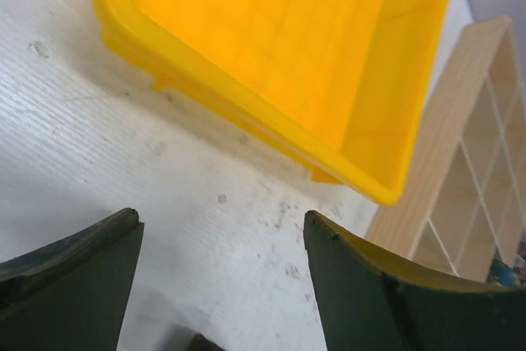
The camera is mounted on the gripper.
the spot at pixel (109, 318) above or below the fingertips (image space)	below
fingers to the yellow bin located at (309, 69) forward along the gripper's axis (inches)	6.1
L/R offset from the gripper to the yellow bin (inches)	right by 2.7
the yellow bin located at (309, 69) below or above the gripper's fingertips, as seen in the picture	above
